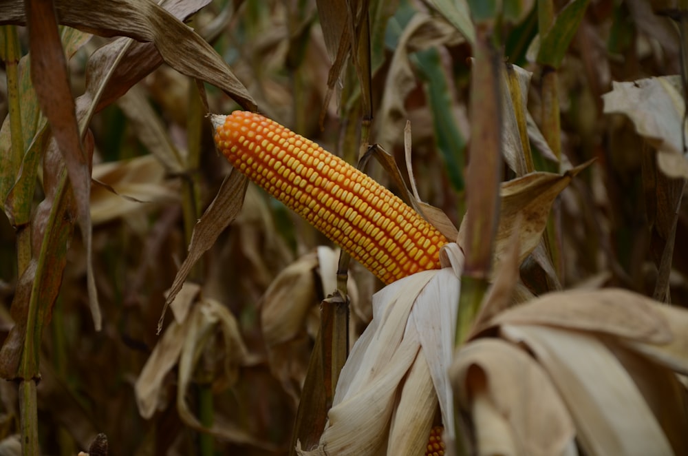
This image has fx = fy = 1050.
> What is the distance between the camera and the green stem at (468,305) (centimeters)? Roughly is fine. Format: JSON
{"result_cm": 57}
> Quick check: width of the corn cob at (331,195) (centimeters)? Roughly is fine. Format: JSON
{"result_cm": 5}
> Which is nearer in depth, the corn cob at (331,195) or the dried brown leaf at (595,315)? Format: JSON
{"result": "dried brown leaf"}
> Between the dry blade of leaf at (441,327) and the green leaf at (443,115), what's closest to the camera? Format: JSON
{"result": "dry blade of leaf"}
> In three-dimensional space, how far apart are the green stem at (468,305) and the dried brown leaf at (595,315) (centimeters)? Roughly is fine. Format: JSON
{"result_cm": 7}
